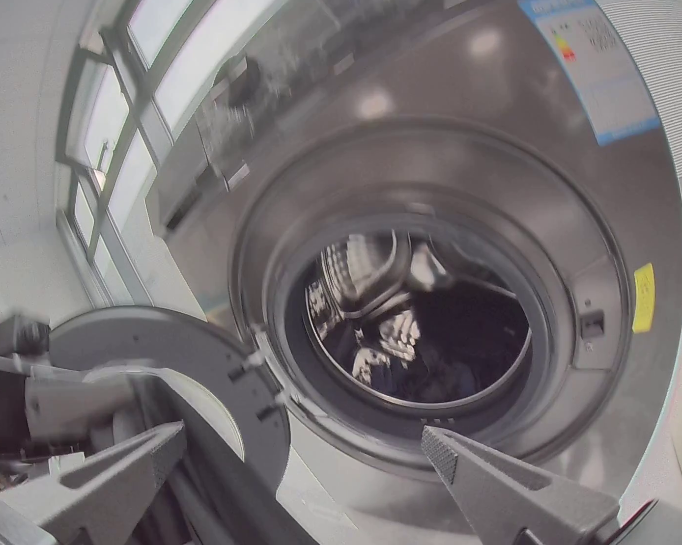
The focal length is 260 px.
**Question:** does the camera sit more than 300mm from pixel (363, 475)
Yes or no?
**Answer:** yes

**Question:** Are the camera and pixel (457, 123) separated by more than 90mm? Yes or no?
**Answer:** yes

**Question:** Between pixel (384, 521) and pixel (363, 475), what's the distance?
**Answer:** approximately 206mm

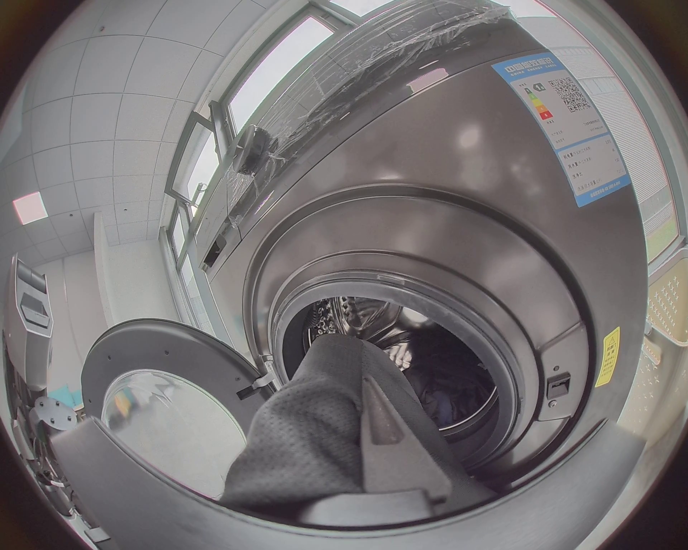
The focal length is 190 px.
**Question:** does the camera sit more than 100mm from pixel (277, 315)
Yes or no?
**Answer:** yes

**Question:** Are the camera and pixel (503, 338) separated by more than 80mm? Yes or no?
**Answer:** yes

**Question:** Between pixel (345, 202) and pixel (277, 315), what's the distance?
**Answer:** approximately 164mm

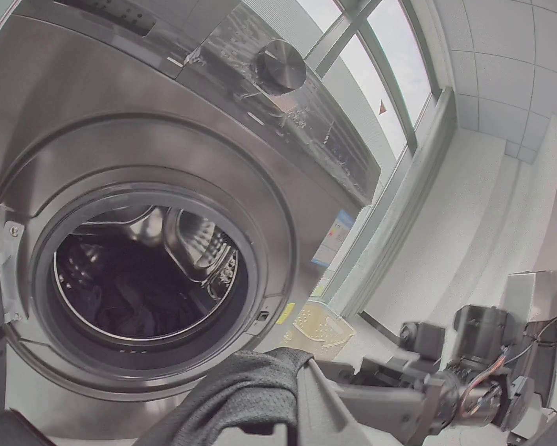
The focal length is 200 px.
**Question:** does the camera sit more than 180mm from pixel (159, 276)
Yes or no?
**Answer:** yes

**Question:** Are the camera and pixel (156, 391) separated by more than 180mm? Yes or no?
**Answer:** yes

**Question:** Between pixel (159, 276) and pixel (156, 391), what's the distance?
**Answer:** approximately 263mm

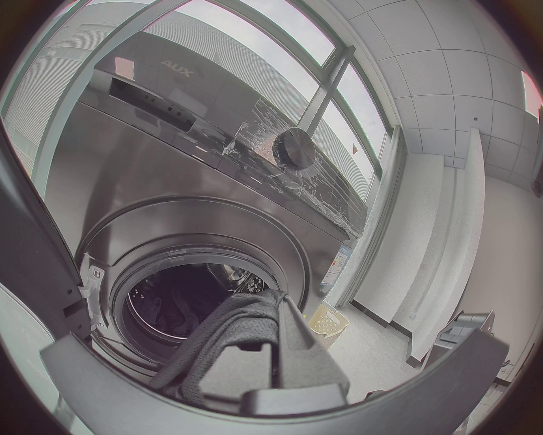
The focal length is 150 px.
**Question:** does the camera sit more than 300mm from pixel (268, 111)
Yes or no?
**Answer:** no

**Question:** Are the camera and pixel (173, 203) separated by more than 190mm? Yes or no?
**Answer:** no

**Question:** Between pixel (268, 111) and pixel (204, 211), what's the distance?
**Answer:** approximately 154mm

